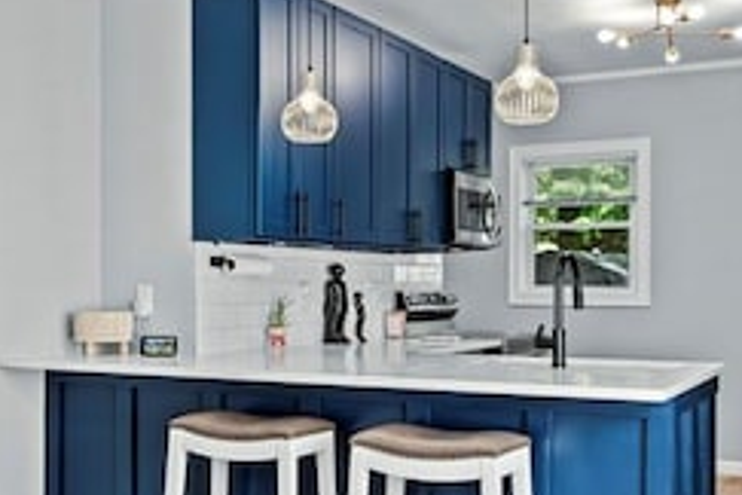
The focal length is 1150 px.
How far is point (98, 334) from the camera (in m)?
4.576
